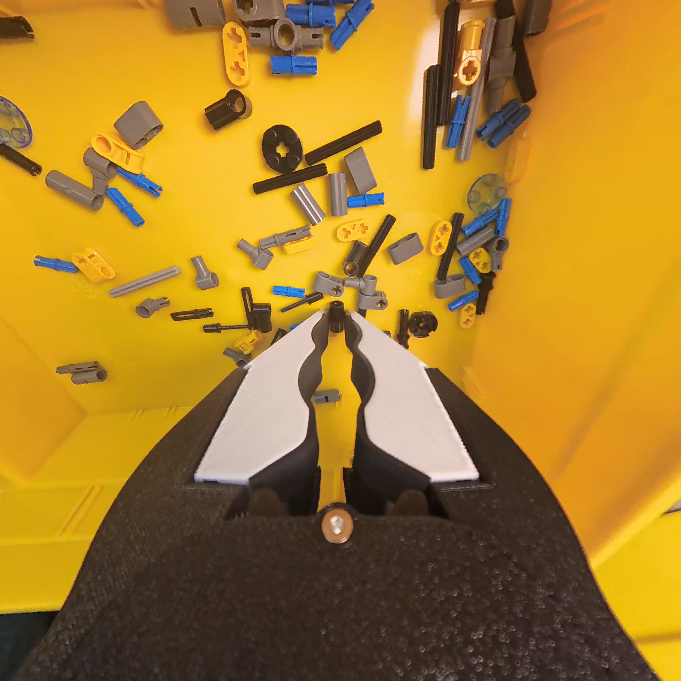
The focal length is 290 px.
(1) Let me know whether pixel <537, 148> is farther from the camera than 7 cm.
Solution: yes
(2) Answer this for the image: pixel <211, 544> closer to the camera than pixel <230, 139>?
Solution: yes
(3) Which one is closer to the lens, pixel <223, 652> or pixel <649, 55>, in this image?
Solution: pixel <223, 652>
